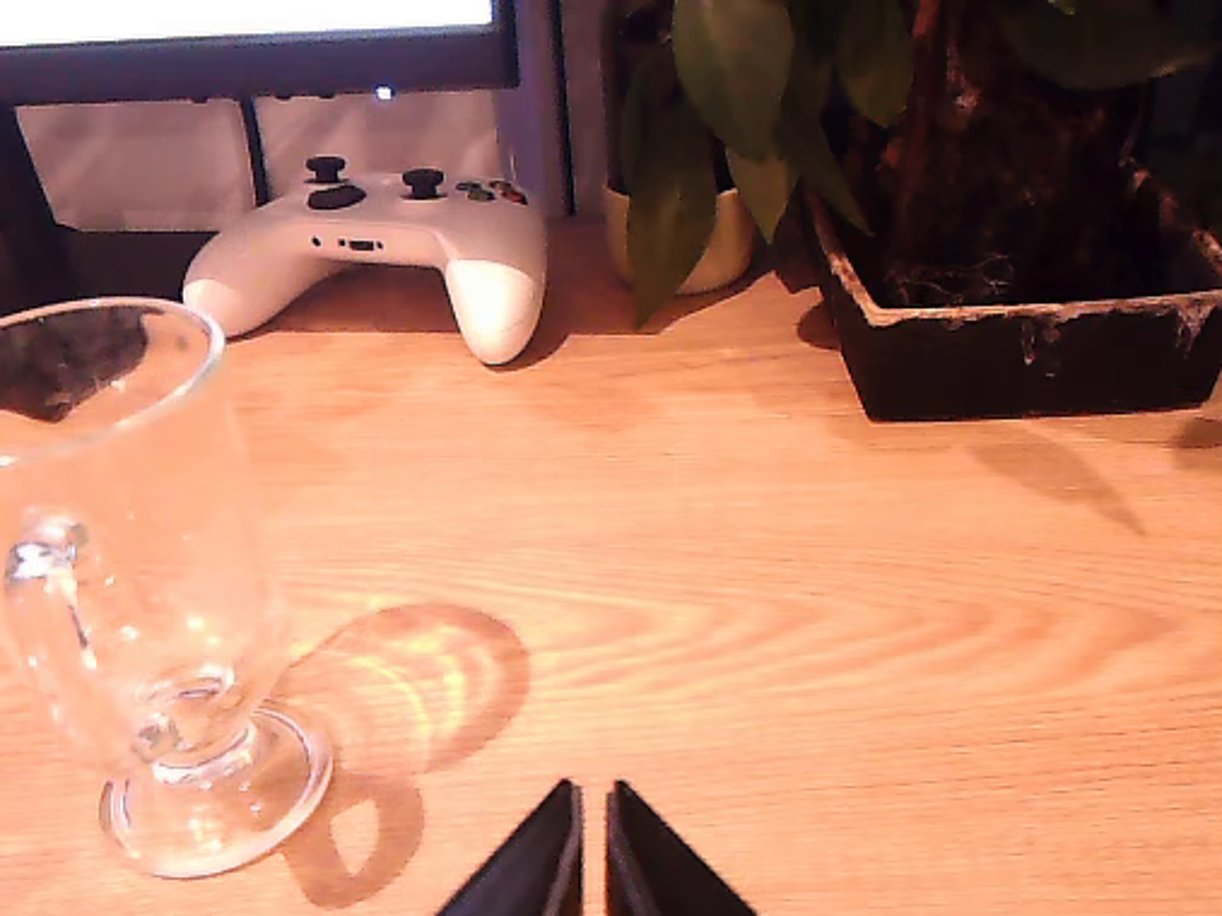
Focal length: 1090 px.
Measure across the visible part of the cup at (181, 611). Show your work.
Real span ≈ 12.8 cm
Edges: (5, 319), (305, 816)
Apparent span = √((305 - 5)² + (816 - 319)²) = 581 px
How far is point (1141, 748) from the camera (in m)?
0.261
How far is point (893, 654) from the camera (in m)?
0.292
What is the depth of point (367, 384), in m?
0.435
